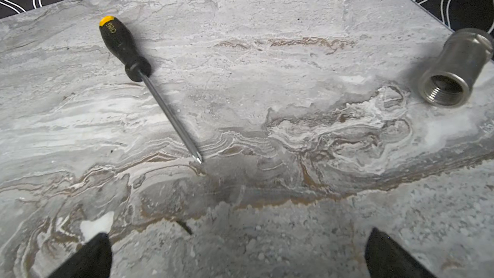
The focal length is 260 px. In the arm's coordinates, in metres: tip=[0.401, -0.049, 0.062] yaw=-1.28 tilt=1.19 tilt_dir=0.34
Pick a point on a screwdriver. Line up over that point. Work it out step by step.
Screwdriver: at (116, 35)
Going straight down, the gripper lands at: (257, 277)
Gap right in the picture ≈ -0.129 m
Gap up in the picture ≈ 0.186 m
Picture right, in the arm's axes = (cos(yaw), sin(yaw)) = (cos(-1.28), sin(-1.28)) = (0.287, -0.958)
Picture up, in the arm's axes = (-sin(yaw), cos(yaw)) = (0.958, 0.287)
Move = gap right × picture right + gap up × picture up = -0.129 × (0.287, -0.958) + 0.186 × (0.958, 0.287) = (0.141, 0.177) m
New position = tip + move = (0.401, -0.049) + (0.141, 0.177) = (0.542, 0.128) m
Distance to move = √(0.141² + 0.177²) = 0.226 m
Lined up before the move (within 0.02 m)? 0.226 ≥ 0.02, so no
